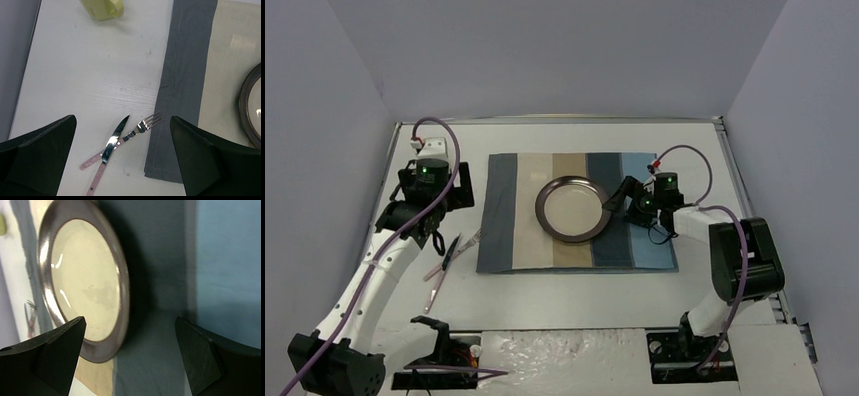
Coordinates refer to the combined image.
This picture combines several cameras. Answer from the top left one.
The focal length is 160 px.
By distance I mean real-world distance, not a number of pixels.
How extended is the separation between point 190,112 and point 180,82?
0.07 metres

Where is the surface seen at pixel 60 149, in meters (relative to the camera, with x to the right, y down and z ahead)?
(-0.050, 0.036, 0.115)

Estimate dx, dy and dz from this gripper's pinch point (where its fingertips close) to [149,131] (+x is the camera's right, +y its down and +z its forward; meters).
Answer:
(0.050, 0.051, 0.200)

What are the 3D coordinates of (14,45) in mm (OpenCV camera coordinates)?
(-278, -135, 383)

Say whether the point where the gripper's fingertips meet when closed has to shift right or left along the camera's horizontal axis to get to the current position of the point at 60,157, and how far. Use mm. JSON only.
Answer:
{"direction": "left", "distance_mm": 45}

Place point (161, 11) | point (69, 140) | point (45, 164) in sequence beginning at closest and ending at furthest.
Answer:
point (45, 164) → point (69, 140) → point (161, 11)

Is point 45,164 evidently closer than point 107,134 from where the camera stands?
Yes

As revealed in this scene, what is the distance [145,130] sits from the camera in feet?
1.15

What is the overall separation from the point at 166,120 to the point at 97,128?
0.510 ft

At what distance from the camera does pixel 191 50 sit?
1.165 ft

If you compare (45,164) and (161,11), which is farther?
(161,11)

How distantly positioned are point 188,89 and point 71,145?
0.943 feet

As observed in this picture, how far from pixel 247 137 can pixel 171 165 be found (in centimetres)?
17.1

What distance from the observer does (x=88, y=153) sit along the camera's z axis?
35.4 cm

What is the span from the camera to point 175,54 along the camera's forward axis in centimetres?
35.8

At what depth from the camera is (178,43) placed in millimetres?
359

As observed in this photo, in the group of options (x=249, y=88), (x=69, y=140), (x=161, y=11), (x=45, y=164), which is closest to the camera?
(x=45, y=164)

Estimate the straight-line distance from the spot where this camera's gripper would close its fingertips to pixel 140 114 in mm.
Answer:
207

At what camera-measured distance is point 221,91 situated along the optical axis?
344mm

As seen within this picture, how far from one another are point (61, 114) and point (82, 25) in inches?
8.60

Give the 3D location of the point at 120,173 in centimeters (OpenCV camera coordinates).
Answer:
(-1.8, 15.9, 34.5)

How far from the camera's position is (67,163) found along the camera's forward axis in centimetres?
35.5

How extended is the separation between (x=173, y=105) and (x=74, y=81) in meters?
0.23

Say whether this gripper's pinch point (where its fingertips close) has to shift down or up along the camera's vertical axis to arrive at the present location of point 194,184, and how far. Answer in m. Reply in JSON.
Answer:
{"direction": "down", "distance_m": 0.034}

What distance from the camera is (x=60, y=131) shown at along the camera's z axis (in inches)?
4.60

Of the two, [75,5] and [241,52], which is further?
[75,5]

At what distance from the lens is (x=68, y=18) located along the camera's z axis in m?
0.39
